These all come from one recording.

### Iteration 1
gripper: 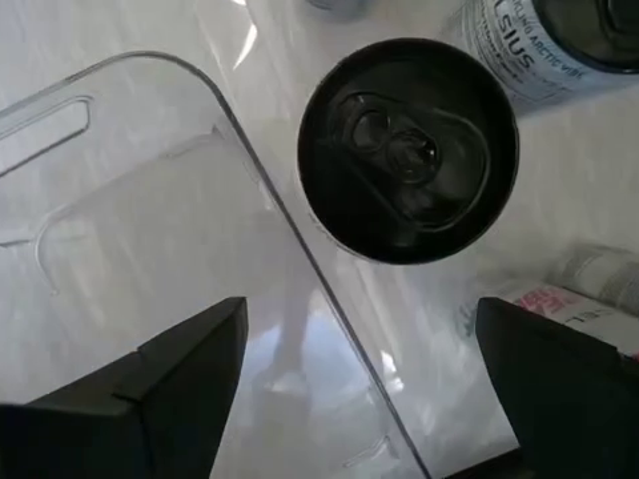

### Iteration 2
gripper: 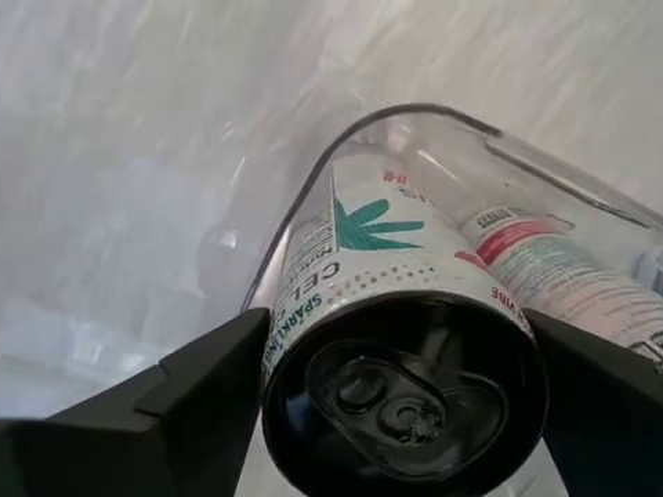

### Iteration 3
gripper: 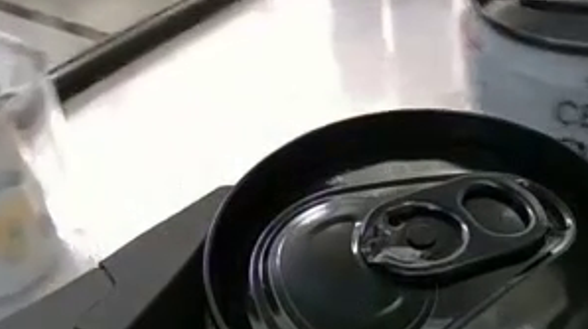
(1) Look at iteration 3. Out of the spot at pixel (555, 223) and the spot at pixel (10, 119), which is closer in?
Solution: The spot at pixel (555, 223)
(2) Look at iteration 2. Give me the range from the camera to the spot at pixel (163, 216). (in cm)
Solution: 23.4 centimetres
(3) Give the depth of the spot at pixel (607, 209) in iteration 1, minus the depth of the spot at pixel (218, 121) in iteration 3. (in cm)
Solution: -14.3 centimetres
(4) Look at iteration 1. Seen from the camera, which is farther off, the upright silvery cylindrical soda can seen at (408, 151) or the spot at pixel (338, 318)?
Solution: The spot at pixel (338, 318)
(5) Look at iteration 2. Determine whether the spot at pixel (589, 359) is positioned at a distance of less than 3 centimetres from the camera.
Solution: Nope
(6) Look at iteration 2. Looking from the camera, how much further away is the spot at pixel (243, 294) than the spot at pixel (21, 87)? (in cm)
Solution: 5.2 centimetres
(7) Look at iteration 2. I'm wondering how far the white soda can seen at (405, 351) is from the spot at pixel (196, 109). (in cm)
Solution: 17.5 centimetres
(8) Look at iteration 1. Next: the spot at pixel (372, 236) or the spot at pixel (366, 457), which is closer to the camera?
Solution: The spot at pixel (372, 236)
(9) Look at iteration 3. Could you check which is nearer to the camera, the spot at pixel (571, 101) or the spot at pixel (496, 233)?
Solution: The spot at pixel (496, 233)
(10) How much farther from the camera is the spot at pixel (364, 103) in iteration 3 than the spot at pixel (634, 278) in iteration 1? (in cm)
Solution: 19.5 centimetres
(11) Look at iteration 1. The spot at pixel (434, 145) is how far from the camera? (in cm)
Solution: 12.0 centimetres
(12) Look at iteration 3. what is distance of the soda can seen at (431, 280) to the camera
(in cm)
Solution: 7.0 centimetres
